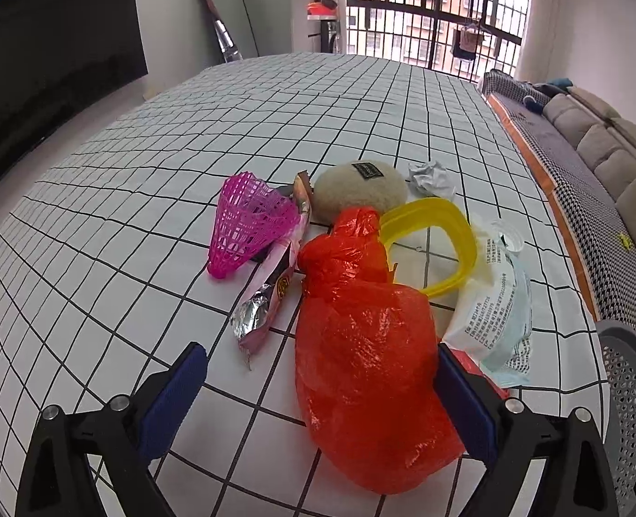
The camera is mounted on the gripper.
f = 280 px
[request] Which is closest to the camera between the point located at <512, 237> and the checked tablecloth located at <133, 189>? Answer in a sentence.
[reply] The point located at <512, 237> is closer to the camera.
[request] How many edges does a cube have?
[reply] A cube has twelve edges.
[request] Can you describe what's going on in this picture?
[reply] A two-fingered gripper is held over a table with a checked cover, where a tied red plastic bag, wrappers, a pink mesh piece, a yellow ring-shaped item and a greyish rounded object are gathered, with a sofa and a barred window behind.
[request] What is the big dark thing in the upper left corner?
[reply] It looks like a flat-screen television.
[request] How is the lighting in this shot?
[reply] Bright, with daylight from the window
